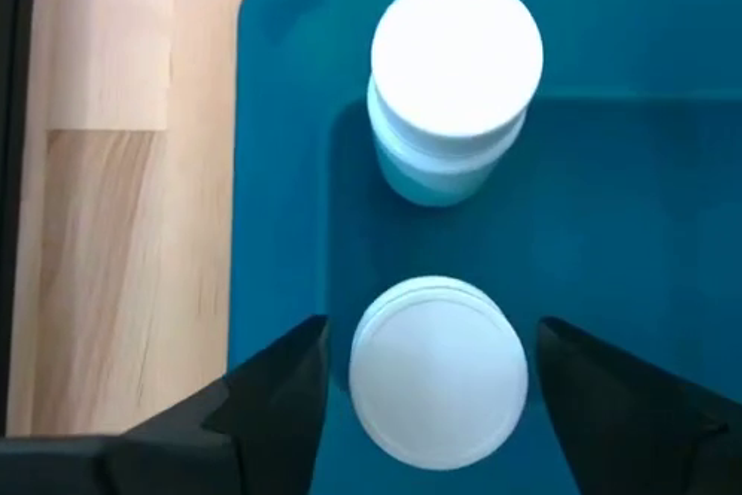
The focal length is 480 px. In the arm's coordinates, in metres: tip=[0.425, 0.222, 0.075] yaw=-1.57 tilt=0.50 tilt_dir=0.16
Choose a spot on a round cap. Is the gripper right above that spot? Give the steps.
Round cap: at (458, 42)
Going straight down, the gripper lands at: (436, 337)
Error right in the image ≈ 0.005 m
Error up in the image ≈ 0.059 m
Image right, in the arm's axes = (cos(yaw), sin(yaw)) = (cos(-1.57), sin(-1.57)) = (0.001, -1.000)
Image up, in the arm's axes = (-sin(yaw), cos(yaw)) = (1.000, 0.001)
Move = error right × image right + error up × image up = 0.005 × (0.001, -1.000) + 0.059 × (1.000, 0.001) = (0.059, -0.005) m
New position = tip + move = (0.425, 0.222) + (0.059, -0.005) = (0.484, 0.217) m
Distance to move = √(0.059² + (-0.005)²) = 0.059 m
Lined up (within 0.02 m)? 0.059 ≥ 0.02, so no
